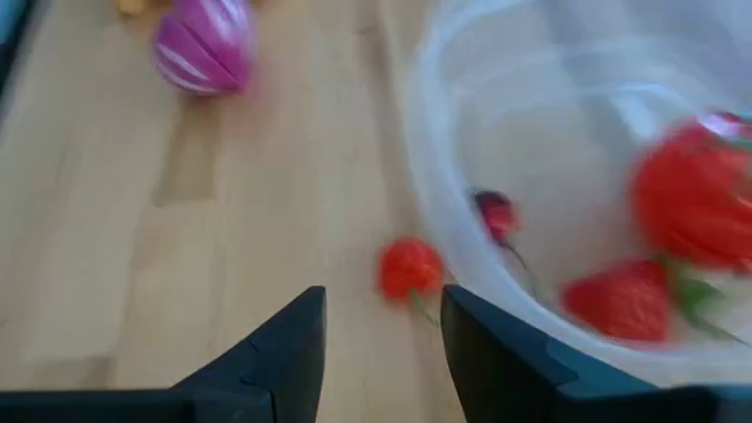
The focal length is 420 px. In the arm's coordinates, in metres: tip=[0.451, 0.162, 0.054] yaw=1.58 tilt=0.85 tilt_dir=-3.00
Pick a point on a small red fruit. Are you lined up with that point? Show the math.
Small red fruit: at (410, 268)
Where the gripper would land, going straight down: (396, 350)
Gap right in the image: about 0.007 m
Gap up in the image: about 0.028 m
Image right, in the arm's axes = (cos(yaw), sin(yaw)) = (cos(1.58), sin(1.58)) = (-0.009, 1.000)
Image up, in the arm's axes = (-sin(yaw), cos(yaw)) = (-1.000, -0.009)
Move = gap right * image right + gap up * image up = 0.007 * (-0.009, 1.000) + 0.028 * (-1.000, -0.009) = (-0.028, 0.007) m
Target = tip + move = (0.451, 0.162) + (-0.028, 0.007) = (0.423, 0.169) m
Distance to move = sqrt((-0.028)^2 + 0.007^2) = 0.029 m
Lined up (within 0.02 m)? 0.029 >= 0.02, so no
